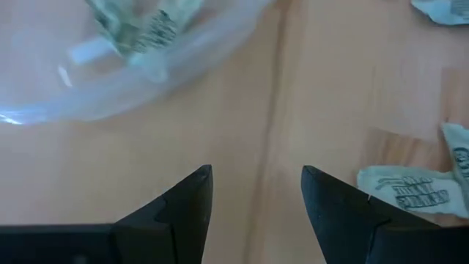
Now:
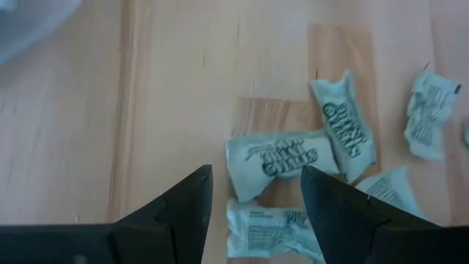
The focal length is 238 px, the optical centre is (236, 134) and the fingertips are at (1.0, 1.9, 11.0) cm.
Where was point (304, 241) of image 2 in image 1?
out of view
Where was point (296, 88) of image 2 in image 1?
[425, 129]
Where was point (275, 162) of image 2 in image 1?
[406, 196]
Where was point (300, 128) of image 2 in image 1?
[428, 168]
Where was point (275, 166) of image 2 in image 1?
[408, 200]
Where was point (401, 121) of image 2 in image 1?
out of view
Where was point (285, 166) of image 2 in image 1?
[416, 202]
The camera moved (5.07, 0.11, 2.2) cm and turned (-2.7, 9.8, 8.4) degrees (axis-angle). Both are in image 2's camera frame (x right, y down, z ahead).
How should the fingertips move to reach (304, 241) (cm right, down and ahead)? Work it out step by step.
In image 1: out of view, so can't triangulate
Estimated depth ≈ 11.1 cm
Right of the camera = (x − centre x) × depth ÷ focal length = (304 − 236) × 11.1 ÷ 238 = 3.2 cm
Down from the camera = (y − centre y) × depth ÷ focal length = (241 − 134) × 11.1 ÷ 238 = 5.0 cm
From the fingertips = (right, down, depth) − fingertips = (3.2, 5.0, 11.1) − (1.0, 1.9, 11.0) = (2.2, 3.1, 0.1) cm
Between the fingers? no
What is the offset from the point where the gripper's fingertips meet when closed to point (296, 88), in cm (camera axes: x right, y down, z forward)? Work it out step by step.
In image 1: (425, 129)
Lens distortion: small
Without the rotation = (425, 129) rotated by (2.7, -9.8, -8.4) degrees = (364, 97)
Shift in x = 364 − 296 = 68 px
Pixels from centre = 364 − 236 = 128 px
Depth = (focal length × move right − pixels from centre × move ahead) ÷ shift = (238 × 5.07 − 128 × 2.2) ÷ 68 = (1206.66 − 281.6) ÷ 68 = 925.06 ÷ 68 = 13.6 cm
Right of the camera = (x − centre x) × depth ÷ focal length = (296 − 236) × 13.6 ÷ 238 = 3.4 cm
Down from the camera = (y − centre y) × depth ÷ focal length = (88 − 134) × 13.6 ÷ 238 = -2.6 cm
From the fingertips = (right, down, depth) − fingertips = (3.4, -2.6, 13.6) − (1.0, 1.9, 11.0) = (2.4, -4.5, 2.6) cm
Between the fingers? no
